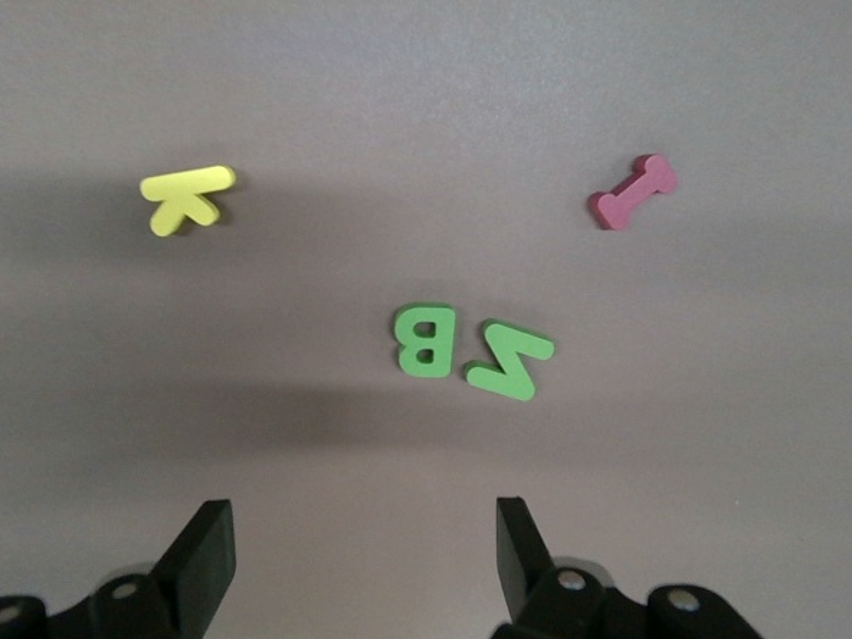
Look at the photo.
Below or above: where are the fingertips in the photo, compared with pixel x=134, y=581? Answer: above
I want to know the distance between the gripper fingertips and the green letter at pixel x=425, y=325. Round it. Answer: 4 in
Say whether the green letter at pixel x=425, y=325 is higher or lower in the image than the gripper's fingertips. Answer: higher
